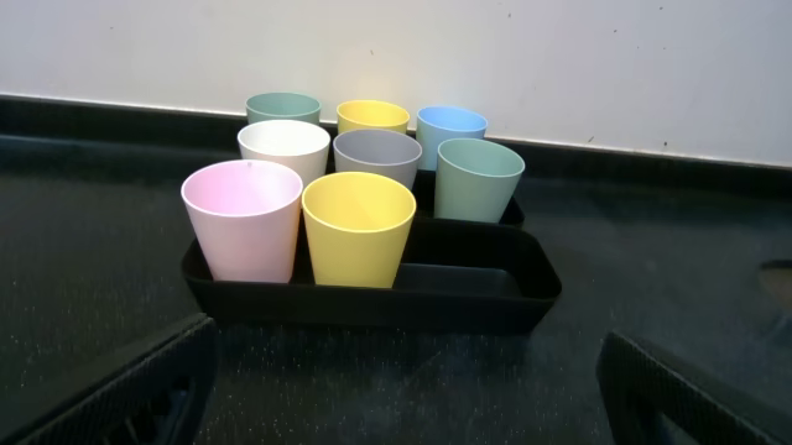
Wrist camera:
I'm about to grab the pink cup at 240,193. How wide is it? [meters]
about 0.069 m
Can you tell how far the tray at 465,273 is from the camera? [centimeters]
about 36.3 cm
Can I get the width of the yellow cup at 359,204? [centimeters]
about 6.8 cm
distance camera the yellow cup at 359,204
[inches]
about 12.5 in
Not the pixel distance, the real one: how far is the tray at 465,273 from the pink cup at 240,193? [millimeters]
about 204 mm
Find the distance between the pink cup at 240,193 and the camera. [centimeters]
about 30.4 cm
